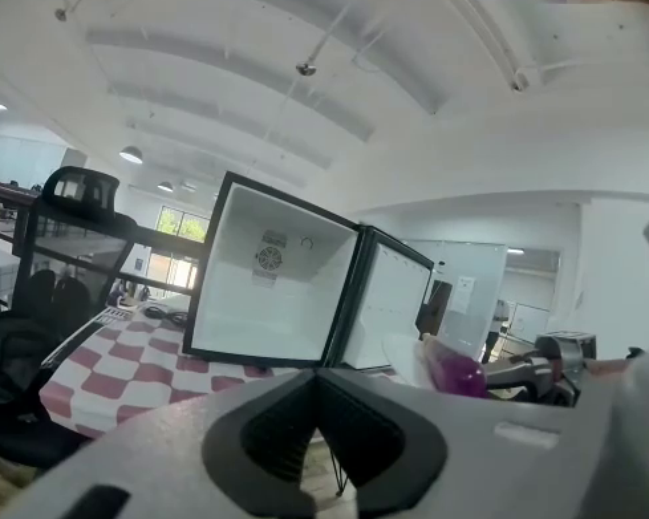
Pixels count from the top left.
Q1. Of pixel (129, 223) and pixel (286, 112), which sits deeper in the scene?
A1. It would be pixel (286, 112).

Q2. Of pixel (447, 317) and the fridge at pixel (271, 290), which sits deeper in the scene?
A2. It would be pixel (447, 317).

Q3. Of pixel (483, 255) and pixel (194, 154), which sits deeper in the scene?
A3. It would be pixel (194, 154).

